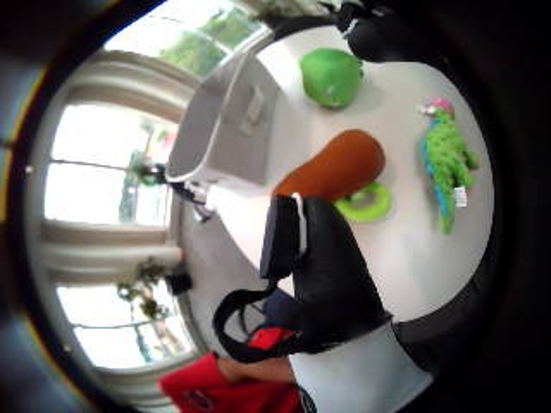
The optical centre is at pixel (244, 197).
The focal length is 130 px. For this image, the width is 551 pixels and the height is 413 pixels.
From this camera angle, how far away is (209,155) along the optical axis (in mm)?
190

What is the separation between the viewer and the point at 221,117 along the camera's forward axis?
0.615ft
